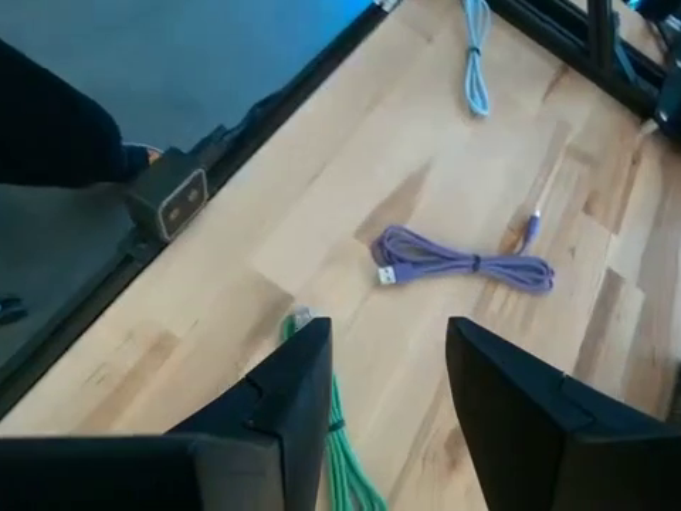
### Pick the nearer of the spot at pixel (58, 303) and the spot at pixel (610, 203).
spot at pixel (58, 303)

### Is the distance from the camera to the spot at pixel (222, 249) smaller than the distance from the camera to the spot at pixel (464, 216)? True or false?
True.

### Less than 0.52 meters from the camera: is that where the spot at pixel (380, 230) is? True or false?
True.

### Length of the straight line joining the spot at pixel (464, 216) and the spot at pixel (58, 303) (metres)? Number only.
0.319

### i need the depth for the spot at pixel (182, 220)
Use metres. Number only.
0.321

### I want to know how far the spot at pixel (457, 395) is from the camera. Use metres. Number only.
0.096

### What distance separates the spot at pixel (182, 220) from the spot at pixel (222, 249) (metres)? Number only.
0.035

